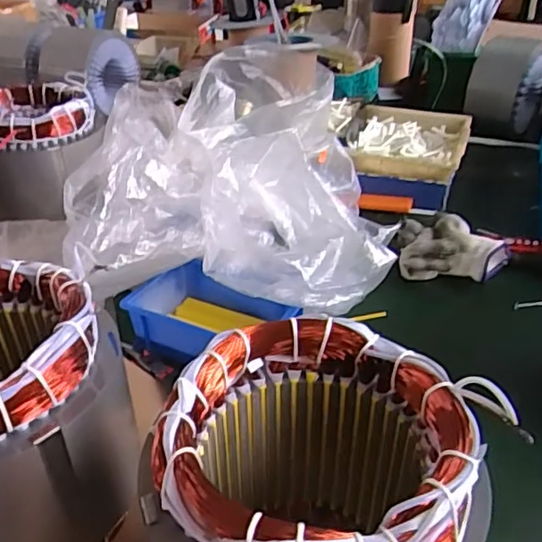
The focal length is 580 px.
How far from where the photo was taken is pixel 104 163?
0.602 meters

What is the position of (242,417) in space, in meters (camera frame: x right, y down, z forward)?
(-0.015, 0.077, 0.306)

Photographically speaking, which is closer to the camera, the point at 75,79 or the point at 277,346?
the point at 277,346

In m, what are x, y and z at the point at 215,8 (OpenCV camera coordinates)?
(-0.155, -0.734, 1.650)

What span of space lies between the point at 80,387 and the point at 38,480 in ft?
0.167

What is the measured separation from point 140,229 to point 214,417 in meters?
0.269

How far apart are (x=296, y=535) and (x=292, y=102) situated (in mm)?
530

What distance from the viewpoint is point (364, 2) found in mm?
1351

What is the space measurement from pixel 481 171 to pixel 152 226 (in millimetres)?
546

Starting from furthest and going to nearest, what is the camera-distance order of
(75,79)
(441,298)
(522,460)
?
(75,79)
(441,298)
(522,460)

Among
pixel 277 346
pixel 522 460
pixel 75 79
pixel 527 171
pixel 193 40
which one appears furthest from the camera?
pixel 193 40

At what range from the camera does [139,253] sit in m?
0.512

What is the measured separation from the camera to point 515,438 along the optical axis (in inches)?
17.50

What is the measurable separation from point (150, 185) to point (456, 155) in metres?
0.418

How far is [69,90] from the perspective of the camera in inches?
28.58

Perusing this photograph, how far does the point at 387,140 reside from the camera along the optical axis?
33.20 inches

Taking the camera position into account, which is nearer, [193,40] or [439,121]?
[439,121]

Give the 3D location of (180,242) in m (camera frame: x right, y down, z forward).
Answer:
(-0.083, -0.026, 0.538)

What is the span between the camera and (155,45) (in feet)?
4.839

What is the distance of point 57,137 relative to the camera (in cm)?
64.7

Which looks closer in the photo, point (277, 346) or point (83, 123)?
point (277, 346)

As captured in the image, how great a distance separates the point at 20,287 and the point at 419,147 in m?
0.611

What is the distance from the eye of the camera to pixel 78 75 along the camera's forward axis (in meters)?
0.707
